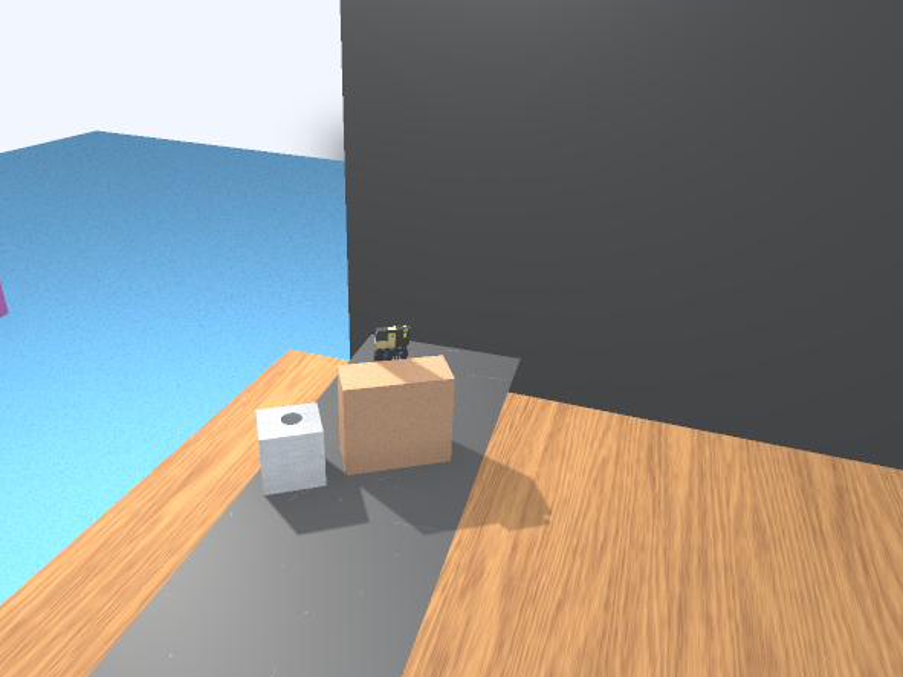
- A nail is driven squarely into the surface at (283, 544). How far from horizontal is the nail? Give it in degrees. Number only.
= 90
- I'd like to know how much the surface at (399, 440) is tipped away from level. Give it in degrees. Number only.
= 90
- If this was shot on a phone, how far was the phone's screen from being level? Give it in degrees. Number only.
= 62
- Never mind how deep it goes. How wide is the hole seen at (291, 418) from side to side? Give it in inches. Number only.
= 1.0
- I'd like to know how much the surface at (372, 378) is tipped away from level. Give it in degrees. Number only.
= 0
